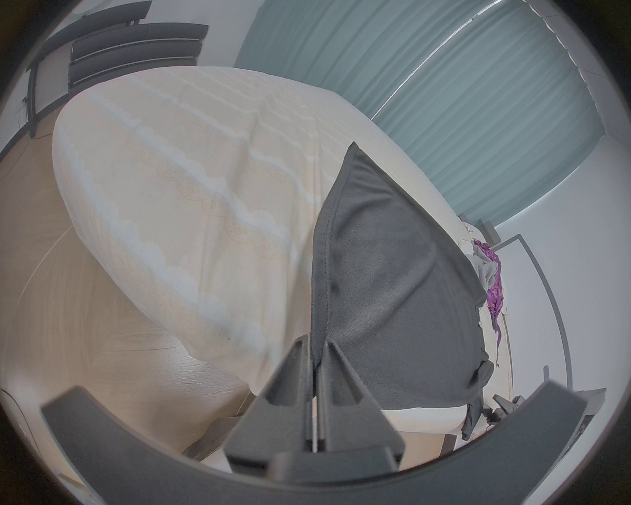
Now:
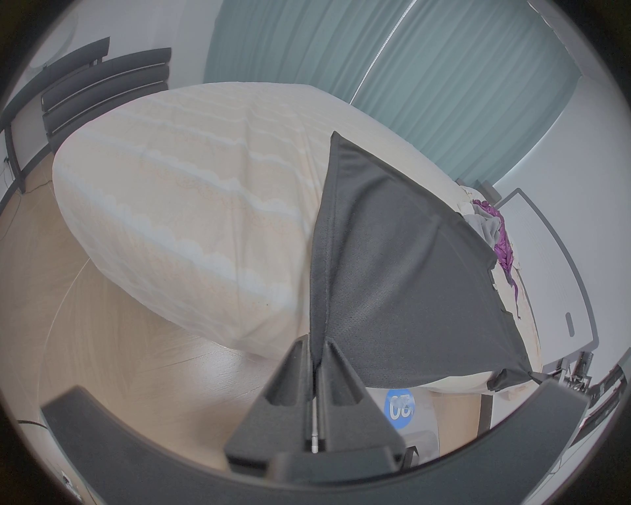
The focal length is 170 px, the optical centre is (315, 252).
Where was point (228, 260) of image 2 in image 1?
[192, 279]
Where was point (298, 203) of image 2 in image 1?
[290, 220]
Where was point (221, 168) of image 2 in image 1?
[211, 163]
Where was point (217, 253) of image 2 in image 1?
[181, 268]
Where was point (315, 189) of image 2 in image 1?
[313, 206]
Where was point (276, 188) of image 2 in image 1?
[269, 198]
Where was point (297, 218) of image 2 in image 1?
[285, 239]
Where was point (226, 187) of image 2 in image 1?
[211, 187]
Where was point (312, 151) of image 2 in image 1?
[321, 161]
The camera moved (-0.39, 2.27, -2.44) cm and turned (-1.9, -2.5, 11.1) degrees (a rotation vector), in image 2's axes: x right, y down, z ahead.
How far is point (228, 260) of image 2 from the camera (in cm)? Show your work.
Match in image 1: (192, 279)
Lens distortion: too large to triangulate
Estimated depth ~ 12.4 cm
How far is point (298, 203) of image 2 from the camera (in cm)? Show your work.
Match in image 1: (290, 220)
Lens distortion: small
Without the rotation = (290, 220) rotated by (1.9, 2.5, -11.1) degrees = (291, 219)
Parallax in y = 219 - 203 = 16 px
Pixels from centre = 219 - 252 = -33 px
Depth = (focal length * move down - pixels from centre * move ahead) / parallax = (170 * 2.27 - (-33) * (-2.44)) / 16 = (385.9 - 80.52) / 16 = 305.38 / 16 = 19.1 cm
